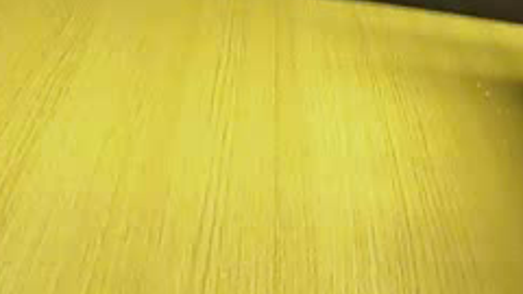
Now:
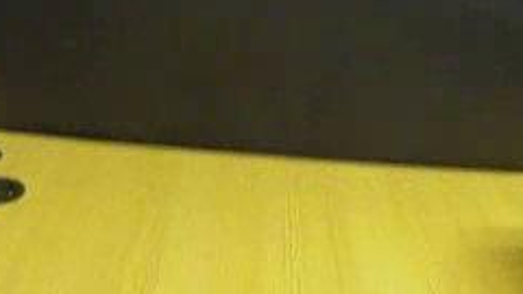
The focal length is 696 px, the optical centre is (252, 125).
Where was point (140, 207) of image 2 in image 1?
[52, 40]
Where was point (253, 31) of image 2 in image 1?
out of view
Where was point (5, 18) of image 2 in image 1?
out of view
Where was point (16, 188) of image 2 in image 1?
out of view
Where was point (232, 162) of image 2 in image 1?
out of view
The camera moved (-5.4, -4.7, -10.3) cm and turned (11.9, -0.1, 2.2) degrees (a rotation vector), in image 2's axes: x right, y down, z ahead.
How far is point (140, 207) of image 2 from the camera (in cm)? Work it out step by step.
In image 1: (52, 40)
Lens distortion: too large to triangulate
Depth ≈ 63.9 cm
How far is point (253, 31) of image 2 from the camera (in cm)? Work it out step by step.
In image 1: out of view, so can't triangulate
Depth ≈ 65.0 cm
